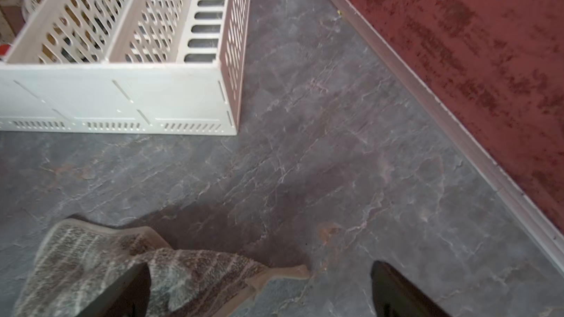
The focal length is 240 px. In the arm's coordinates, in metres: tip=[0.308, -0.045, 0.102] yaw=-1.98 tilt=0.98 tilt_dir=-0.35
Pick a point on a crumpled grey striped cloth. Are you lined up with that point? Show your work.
Crumpled grey striped cloth: at (100, 265)
Spot straight below the gripper: (267, 280)
Gap right in the image ~ -0.104 m
Gap up in the image ~ 0.007 m
Image right, in the arm's axes = (cos(yaw), sin(yaw)) = (cos(-1.98), sin(-1.98)) = (-0.398, -0.917)
Image up, in the arm's axes = (-sin(yaw), cos(yaw)) = (0.917, -0.398)
Move = gap right * image right + gap up * image up = -0.104 * (-0.398, -0.917) + 0.007 * (0.917, -0.398) = (0.048, 0.093) m
Target = tip + move = (0.308, -0.045) + (0.048, 0.093) = (0.356, 0.048) m
Distance to move = sqrt(0.048**2 + 0.093**2) = 0.105 m
Lined up (within 0.02 m)? 0.105 >= 0.02, so no
